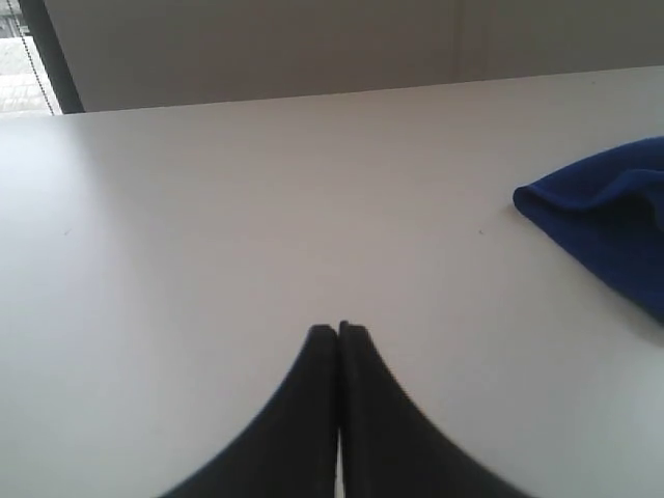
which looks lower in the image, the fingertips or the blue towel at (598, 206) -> The fingertips
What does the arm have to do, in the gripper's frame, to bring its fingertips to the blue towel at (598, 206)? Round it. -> Right by 21 centimetres; down by 5 centimetres; forward by 28 centimetres
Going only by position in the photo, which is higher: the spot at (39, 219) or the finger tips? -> The spot at (39, 219)
